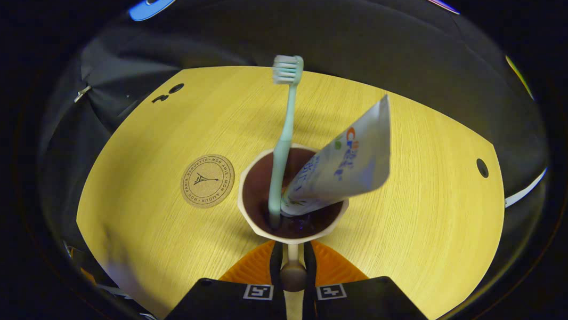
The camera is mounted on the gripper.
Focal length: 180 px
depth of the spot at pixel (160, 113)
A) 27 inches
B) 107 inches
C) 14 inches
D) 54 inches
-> C) 14 inches
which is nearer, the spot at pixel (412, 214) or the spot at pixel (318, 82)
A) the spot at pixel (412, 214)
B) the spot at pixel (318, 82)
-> A) the spot at pixel (412, 214)
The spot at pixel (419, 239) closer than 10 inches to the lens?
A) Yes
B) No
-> A) Yes
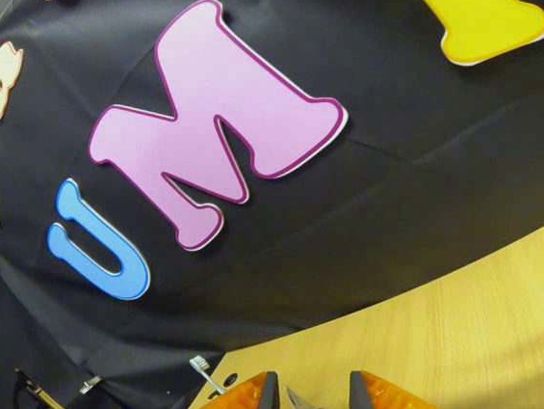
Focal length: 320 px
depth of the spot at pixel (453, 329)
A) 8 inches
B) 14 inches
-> B) 14 inches
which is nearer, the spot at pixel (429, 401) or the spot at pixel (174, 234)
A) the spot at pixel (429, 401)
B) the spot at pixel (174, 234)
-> A) the spot at pixel (429, 401)
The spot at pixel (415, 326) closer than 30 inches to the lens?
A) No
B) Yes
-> B) Yes
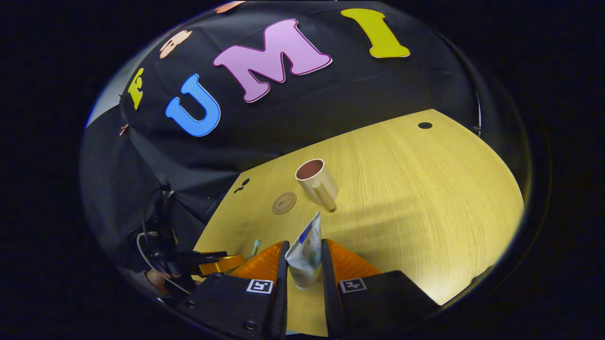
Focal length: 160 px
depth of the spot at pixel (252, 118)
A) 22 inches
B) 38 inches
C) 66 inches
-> A) 22 inches
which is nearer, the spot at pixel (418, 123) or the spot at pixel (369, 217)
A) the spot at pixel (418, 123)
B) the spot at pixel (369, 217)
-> B) the spot at pixel (369, 217)
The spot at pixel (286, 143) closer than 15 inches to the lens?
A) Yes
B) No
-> B) No
